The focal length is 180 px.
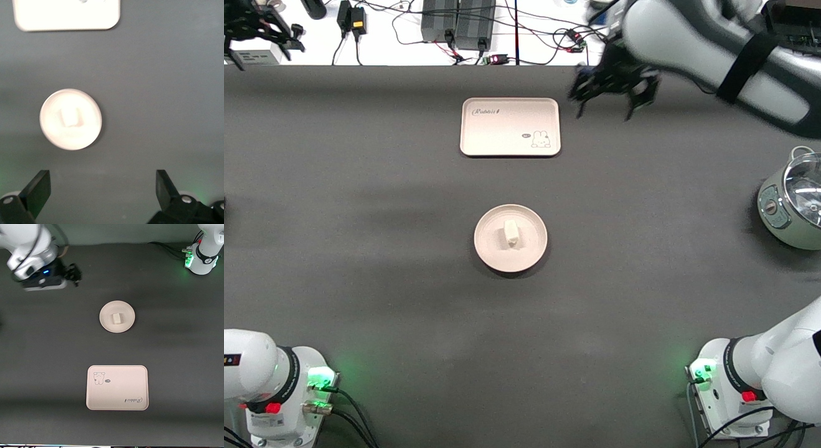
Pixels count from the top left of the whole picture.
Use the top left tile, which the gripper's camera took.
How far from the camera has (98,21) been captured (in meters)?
0.520

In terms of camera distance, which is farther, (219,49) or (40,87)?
(40,87)

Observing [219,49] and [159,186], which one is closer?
[159,186]

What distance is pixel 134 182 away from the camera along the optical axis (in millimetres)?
632

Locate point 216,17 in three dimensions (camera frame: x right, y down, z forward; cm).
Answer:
(29.0, -26.0, 49.5)

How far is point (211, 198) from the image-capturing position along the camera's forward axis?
62.2 cm

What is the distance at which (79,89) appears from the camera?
57.4 cm

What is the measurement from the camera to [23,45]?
55.7cm

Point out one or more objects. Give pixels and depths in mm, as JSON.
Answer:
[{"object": "plate", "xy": [71, 119], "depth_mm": 548}, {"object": "tray", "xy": [66, 16], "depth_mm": 525}]

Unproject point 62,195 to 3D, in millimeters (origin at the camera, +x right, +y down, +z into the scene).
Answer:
(-184, 313, 670)

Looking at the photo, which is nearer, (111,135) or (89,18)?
(89,18)

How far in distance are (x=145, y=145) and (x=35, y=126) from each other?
37.8cm

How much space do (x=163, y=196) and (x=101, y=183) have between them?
1.840 ft

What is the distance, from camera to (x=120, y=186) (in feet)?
2.101

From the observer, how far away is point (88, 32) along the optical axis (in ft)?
1.747

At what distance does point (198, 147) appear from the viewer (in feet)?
1.916

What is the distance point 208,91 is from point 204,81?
0.104ft

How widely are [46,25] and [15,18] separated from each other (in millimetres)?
97
